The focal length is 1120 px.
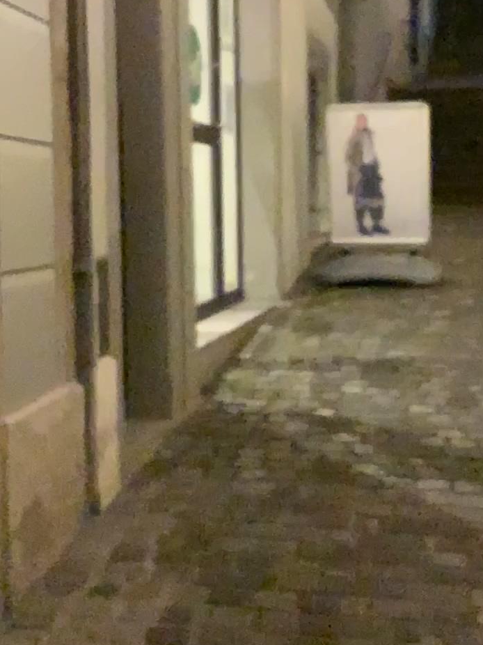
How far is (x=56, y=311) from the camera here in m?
3.02

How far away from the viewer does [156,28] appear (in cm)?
419

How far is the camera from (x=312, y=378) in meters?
4.72

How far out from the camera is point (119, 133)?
12.6ft

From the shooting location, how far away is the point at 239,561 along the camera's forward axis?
2950 mm

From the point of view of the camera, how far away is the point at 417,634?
256cm

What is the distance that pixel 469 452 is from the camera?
12.4 feet

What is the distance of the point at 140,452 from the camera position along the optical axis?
381 cm

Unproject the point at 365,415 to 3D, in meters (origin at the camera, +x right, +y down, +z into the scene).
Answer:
(0.46, 0.35, 4.21)

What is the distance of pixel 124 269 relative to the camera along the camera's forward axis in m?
4.02
